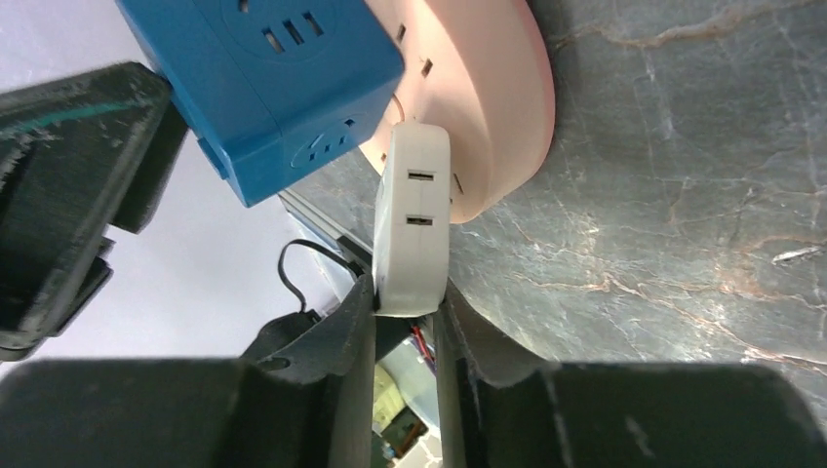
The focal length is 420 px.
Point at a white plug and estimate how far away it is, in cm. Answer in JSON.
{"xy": [412, 224], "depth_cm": 12.2}
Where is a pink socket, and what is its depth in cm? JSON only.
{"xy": [489, 108], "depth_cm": 11.7}
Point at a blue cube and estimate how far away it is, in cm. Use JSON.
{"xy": [273, 79], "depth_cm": 12.0}
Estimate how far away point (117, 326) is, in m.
0.56
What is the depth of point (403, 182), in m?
0.12
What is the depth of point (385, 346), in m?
0.37
